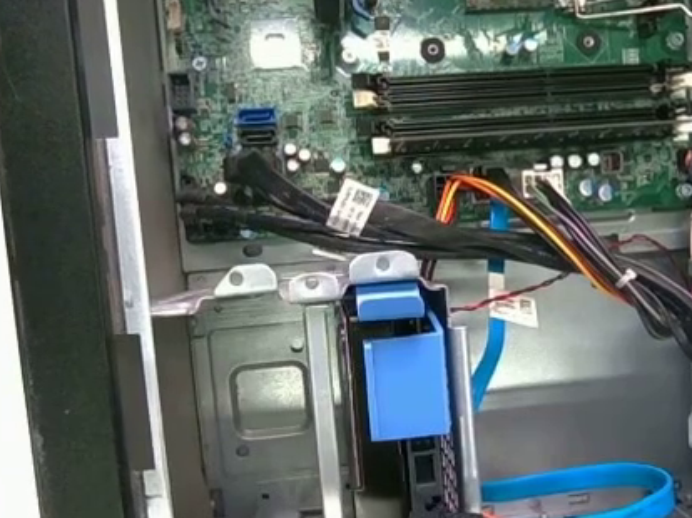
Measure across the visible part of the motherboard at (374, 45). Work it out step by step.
Actual size ≈ 24.3 cm
Edges: (164, 45), (686, 45)
Size in pixels = 686 − 164 = 522 px
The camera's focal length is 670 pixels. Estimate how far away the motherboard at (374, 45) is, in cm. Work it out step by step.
Depth = focal length × actual size / size in pixels = 670 × 24.3 / 522 = 31.2 cm
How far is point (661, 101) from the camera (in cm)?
31.3
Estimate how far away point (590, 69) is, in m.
0.309
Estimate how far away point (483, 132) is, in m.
0.279
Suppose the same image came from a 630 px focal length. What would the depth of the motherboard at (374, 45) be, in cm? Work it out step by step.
Depth = focal length × actual size / size in pixels = 630 × 24.3 / 522 = 29.3 cm
